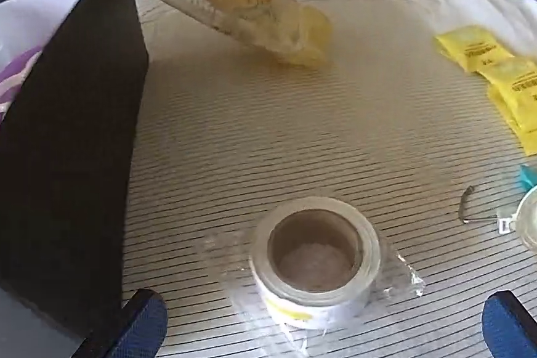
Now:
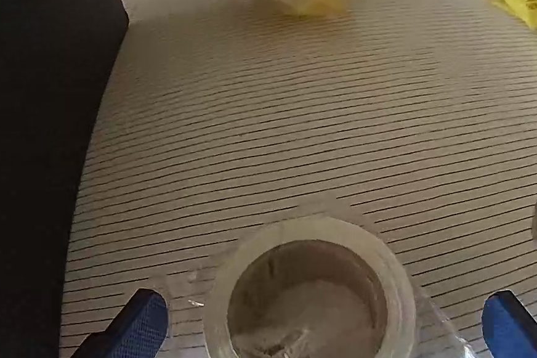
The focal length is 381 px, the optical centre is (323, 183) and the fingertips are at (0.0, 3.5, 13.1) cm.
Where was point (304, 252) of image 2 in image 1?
[308, 219]
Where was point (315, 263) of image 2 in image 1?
[314, 228]
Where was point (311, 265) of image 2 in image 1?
[311, 230]
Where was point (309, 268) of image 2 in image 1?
[309, 233]
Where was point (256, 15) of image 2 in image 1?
[256, 61]
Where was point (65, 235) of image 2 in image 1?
[122, 220]
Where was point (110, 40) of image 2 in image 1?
[136, 75]
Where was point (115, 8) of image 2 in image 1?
[139, 47]
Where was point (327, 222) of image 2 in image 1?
[323, 199]
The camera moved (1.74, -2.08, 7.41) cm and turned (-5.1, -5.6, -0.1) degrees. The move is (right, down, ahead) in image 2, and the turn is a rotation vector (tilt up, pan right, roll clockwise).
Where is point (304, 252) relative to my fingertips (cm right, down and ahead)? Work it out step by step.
Same point in image 1: (308, 219)
Lens distortion: small
Without the rotation = (308, 219) rotated by (5.1, 5.6, 0.1) degrees = (345, 185)
Shift in y = 185 − 252 = -67 px
Pixels from centre = 185 − 183 = 2 px
Depth = (focal length × move down − pixels from centre × move ahead) ÷ shift = (381 × (-2.08) − 2 × 7.41) ÷ (-67) = (-792.48 − 14.82) ÷ (-67) = -807.3 ÷ (-67) = 12.0 cm
Right of the camera = (x − centre x) × depth ÷ focal length = (304 − 323) × 12.0 ÷ 381 = -0.6 cm
Down from the camera = (y − centre y) × depth ÷ focal length = (252 − 183) × 12.0 ÷ 381 = 2.2 cm
From the fingertips = (right, down, depth) − fingertips = (-0.6, 2.2, 12.0) − (0.0, 3.5, 13.1) = (-0.6, -1.3, -1.1) cm
Would the fingertips close on that exact spot? maybe
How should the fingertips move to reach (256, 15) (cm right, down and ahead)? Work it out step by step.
Same point in image 1: (256, 61)
Lens distortion: noticeable, but triangulation still works here
Without the rotation = (256, 61) rotated by (5.1, 5.6, 0.1) degrees = (293, 24)
Shift in x = 293 − 256 = 37 px
Pixels from centre = 293 − 323 = -30 px
Depth = (focal length × move right − pixels from centre × move ahead) ÷ shift = (381 × 1.74 − (-30) × 7.41) ÷ 37 = (662.94 − (-222.3)) ÷ 37 = 885.24 ÷ 37 = 23.9 cm
Right of the camera ≈ -4.6 cm
Down from the camera ≈ -11.5 cm
From the fingertips = (right, down, depth) − fingertips = (-4.6, -11.5, 23.9) − (0.0, 3.5, 13.1) = (-4.6, -15.0, 10.8) cm
Would the fingertips close on that exact spot? no
